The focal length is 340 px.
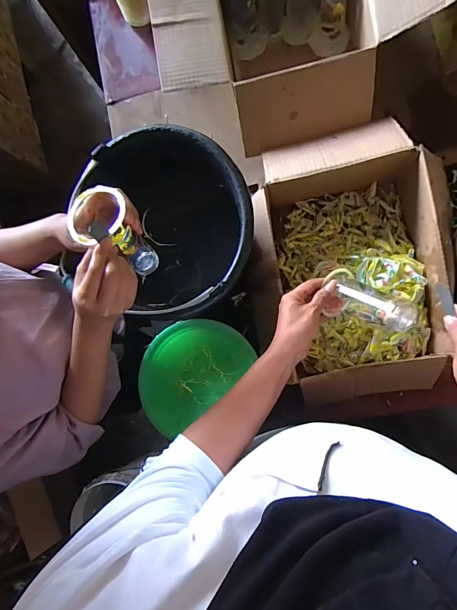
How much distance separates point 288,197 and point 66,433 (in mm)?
552

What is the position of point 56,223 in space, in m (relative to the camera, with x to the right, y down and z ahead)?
(-0.226, -0.103, 0.467)

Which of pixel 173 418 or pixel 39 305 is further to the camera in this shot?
pixel 173 418

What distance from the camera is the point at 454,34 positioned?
0.633 metres

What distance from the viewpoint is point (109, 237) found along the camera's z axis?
38.8 centimetres

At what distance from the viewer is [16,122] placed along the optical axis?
1330 millimetres

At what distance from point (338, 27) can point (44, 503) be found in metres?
1.415

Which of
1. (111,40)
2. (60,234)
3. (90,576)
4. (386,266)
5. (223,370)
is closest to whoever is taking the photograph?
(90,576)

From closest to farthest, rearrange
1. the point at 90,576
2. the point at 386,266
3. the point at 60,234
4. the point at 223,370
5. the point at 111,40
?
1. the point at 90,576
2. the point at 60,234
3. the point at 386,266
4. the point at 223,370
5. the point at 111,40

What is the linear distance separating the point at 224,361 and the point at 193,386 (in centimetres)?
8.1

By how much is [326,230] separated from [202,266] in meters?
0.254

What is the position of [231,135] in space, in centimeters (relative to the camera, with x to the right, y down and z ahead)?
(0.6, -34.2, 75.0)

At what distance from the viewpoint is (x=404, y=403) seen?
0.632 meters

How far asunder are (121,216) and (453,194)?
60.0cm

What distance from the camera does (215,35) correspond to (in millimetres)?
626

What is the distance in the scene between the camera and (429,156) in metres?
0.544

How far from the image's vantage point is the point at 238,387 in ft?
1.465

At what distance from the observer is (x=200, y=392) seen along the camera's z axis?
0.667 m

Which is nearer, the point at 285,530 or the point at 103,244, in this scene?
the point at 285,530

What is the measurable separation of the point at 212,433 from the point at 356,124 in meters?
0.574

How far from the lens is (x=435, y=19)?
2.230 feet

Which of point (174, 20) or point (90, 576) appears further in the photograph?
point (174, 20)

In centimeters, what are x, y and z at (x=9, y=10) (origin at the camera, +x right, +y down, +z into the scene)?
(-90.5, -120.0, 156.9)
